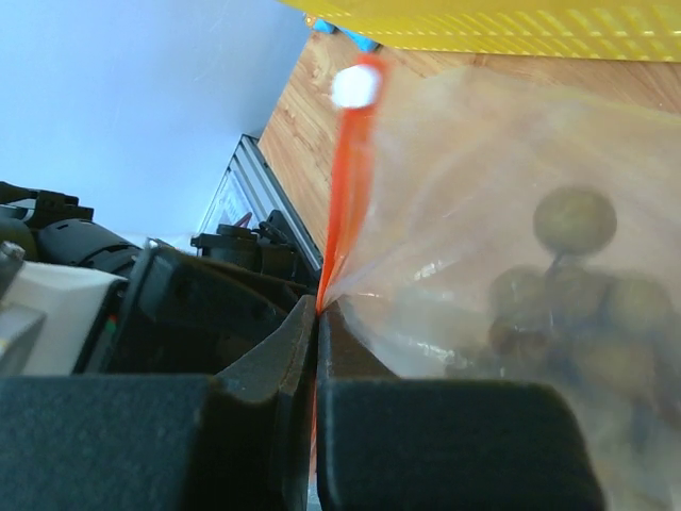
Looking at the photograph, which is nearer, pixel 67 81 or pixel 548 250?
pixel 548 250

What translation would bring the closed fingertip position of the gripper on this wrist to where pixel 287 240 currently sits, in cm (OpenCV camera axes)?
(-6.6, -3.8, 45.7)

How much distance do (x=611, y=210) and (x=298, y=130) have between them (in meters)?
0.45

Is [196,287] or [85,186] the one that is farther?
[85,186]

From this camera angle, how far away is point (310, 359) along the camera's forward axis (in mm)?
96

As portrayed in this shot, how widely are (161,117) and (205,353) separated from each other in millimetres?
608

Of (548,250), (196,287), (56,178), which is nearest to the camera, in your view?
(196,287)

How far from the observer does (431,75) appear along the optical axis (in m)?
0.44

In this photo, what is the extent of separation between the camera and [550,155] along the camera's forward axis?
32.5 cm

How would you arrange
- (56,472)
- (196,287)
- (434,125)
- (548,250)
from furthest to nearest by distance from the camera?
(434,125) > (548,250) > (196,287) > (56,472)

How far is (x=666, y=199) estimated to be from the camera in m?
0.27

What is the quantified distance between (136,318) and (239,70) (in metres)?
0.62

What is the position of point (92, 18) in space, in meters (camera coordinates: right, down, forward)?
(-0.325, -0.310, 0.542)

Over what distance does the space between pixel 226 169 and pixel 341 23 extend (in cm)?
45.3

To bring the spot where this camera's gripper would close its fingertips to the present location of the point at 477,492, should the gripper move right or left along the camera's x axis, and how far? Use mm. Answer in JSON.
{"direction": "right", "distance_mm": 16}

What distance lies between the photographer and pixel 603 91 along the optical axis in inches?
12.28

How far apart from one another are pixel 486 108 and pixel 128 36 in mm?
504

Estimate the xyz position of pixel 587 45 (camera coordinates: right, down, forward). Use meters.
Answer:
(0.171, -0.141, 0.279)

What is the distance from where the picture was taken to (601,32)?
25.1 centimetres

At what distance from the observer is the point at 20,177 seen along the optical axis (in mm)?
616

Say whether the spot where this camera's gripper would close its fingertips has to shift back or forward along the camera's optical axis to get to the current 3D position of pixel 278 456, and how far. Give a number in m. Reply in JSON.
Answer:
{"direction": "back", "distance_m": 0.094}

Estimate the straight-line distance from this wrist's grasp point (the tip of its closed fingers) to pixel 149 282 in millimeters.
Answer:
64

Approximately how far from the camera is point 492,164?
35.5 centimetres

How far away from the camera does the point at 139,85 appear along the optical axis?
24.66 inches

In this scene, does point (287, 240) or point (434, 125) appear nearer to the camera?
point (434, 125)

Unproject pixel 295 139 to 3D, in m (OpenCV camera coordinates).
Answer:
(-0.064, -0.172, 0.633)

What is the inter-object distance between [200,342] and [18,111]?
0.59 metres
